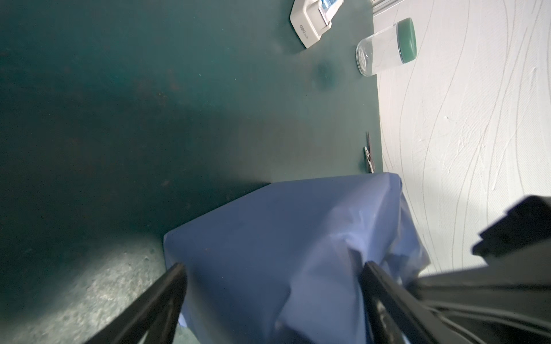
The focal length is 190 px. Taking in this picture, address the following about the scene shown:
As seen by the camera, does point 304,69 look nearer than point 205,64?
No

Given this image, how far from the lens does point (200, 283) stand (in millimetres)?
94

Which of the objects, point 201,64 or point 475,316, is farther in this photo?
point 201,64

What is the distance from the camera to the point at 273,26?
256 mm

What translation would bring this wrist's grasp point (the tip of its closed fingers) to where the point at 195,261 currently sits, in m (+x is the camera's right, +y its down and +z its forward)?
(-0.040, -0.003, 0.009)

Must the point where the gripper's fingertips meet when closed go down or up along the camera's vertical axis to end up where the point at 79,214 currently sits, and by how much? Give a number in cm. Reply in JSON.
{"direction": "up", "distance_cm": 2.4}

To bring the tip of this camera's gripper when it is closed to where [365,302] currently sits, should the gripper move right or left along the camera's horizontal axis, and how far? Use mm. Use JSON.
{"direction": "right", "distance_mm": 45}

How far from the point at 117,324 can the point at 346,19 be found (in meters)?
0.579

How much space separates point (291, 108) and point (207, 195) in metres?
0.165

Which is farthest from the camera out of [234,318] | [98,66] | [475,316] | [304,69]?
[304,69]

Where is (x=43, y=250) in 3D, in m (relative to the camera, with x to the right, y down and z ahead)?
(-0.123, 0.043, 0.103)

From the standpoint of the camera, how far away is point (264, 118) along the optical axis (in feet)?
0.759

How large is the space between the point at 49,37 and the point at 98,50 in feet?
0.070

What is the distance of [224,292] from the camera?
0.271 ft

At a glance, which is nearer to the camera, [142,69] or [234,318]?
[234,318]

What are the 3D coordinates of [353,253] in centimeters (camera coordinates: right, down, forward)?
(4.0, 4.0, 9.3)

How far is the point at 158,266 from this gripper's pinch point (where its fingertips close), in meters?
0.097

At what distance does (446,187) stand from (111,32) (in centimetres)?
72.6

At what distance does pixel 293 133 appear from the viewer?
0.272m

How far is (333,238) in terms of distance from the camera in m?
0.092

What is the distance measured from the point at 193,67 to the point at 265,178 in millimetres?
126

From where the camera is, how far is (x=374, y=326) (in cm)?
8.4

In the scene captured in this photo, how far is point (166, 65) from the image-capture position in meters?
0.155

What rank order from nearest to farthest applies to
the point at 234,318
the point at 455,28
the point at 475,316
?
1. the point at 234,318
2. the point at 475,316
3. the point at 455,28

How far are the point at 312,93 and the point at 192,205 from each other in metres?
0.248

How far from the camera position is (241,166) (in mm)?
202

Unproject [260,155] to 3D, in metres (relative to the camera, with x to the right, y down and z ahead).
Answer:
(-0.013, -0.011, 0.222)
